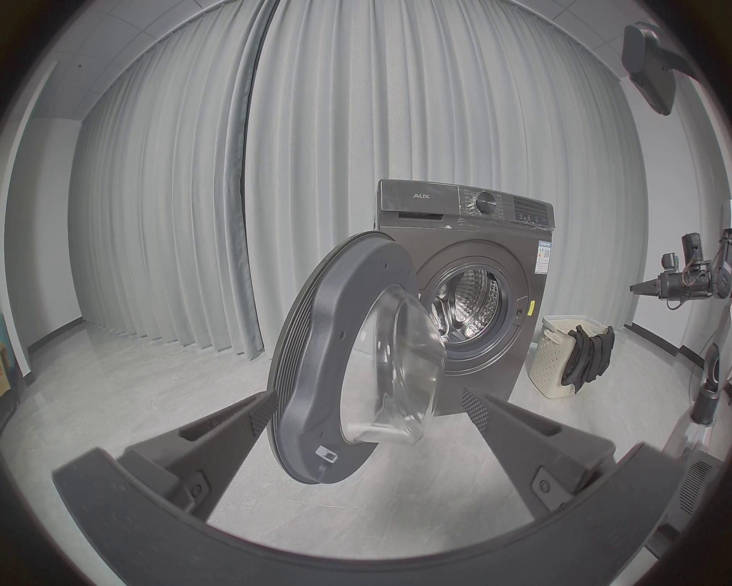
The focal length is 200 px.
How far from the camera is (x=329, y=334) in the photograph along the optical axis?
0.194 metres

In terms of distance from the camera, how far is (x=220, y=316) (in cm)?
106.8

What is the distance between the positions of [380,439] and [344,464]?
3.04 inches

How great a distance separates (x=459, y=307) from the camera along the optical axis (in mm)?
820

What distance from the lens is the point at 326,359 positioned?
190 mm

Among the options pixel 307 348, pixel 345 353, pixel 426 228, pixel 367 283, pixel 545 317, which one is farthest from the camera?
pixel 545 317

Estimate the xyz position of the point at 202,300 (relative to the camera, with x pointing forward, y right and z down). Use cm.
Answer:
(98.8, -98.4, 4.6)

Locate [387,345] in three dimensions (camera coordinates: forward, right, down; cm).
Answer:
(25.2, 2.9, 6.8)

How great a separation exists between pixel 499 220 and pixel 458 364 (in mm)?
478

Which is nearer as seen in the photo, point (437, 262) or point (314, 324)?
point (314, 324)

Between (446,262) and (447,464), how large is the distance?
0.662m

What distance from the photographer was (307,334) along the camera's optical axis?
0.194 metres

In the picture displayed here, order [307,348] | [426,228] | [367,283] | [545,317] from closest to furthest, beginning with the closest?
[307,348]
[367,283]
[426,228]
[545,317]

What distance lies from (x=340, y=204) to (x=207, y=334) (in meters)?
1.203

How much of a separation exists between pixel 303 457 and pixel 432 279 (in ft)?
1.653

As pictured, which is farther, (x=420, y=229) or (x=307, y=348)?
(x=420, y=229)

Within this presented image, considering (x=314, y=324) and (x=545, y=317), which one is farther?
(x=545, y=317)

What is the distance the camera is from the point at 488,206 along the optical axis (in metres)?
0.461

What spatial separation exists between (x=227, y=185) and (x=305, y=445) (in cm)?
111.6

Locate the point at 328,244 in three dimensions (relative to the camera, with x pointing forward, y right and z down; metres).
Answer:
(0.931, -0.176, -0.233)

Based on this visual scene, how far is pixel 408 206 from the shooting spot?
47.6 cm

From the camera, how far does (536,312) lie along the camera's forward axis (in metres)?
0.568

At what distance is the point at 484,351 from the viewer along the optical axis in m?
0.606
